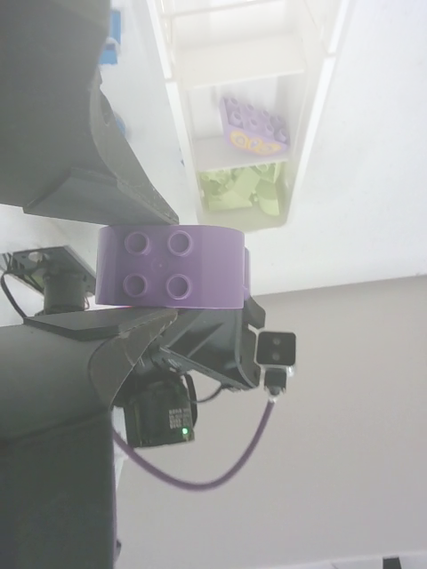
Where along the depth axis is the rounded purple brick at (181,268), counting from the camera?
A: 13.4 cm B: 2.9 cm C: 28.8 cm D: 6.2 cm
A
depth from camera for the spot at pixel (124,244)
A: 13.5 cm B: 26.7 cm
A
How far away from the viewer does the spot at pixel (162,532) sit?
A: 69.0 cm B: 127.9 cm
A
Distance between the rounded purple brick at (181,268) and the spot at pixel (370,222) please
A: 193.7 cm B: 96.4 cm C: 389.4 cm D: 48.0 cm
D
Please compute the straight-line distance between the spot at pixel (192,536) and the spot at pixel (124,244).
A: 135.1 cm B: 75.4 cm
B
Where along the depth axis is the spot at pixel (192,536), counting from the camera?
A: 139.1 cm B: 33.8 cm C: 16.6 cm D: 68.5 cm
D
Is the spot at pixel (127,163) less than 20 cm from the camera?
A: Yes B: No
A
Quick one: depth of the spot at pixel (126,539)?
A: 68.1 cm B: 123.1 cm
A
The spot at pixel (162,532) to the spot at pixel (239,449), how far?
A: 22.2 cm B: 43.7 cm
A
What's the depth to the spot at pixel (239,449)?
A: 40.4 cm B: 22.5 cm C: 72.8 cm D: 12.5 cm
C
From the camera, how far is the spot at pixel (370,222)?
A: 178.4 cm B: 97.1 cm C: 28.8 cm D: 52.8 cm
D
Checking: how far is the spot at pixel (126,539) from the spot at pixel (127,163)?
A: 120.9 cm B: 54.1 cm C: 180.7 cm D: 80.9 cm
D
